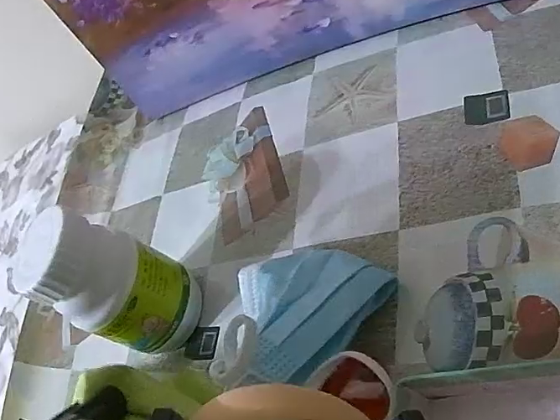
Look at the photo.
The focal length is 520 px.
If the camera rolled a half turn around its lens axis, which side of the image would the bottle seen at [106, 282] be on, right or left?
right
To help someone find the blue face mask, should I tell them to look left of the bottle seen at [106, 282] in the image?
no
